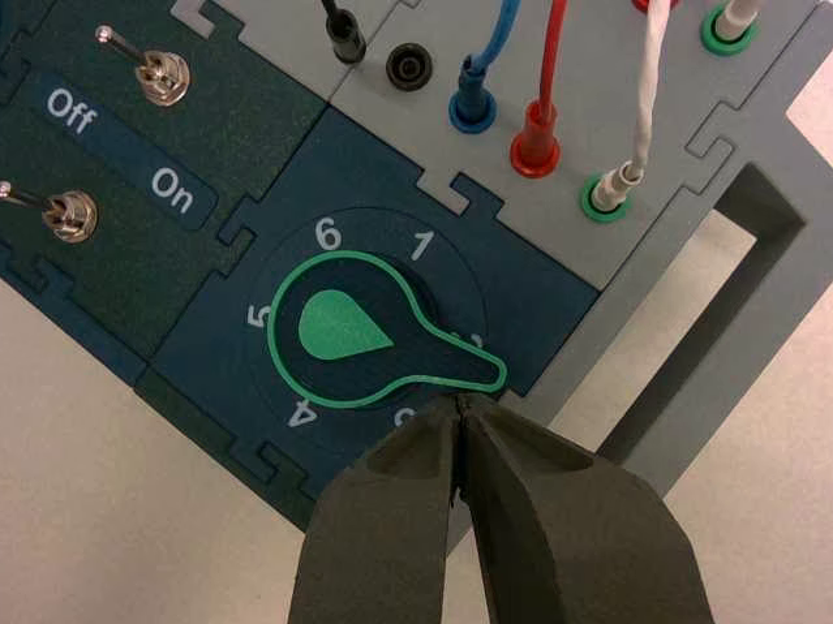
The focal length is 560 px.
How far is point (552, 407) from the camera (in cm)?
15.6
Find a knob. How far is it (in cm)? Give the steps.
Position in the image: (361, 330)
Edge pixels: (375, 256), (391, 393)
Apparent size = √((391 - 375)² + (393 - 256)²) = 138 px
Real size ≈ 3.7 cm
Distance = focal length · real size / apparent size = 560 · 3.7 / 138 = 15.0 cm
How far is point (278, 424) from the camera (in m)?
0.166
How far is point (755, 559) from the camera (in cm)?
22.9
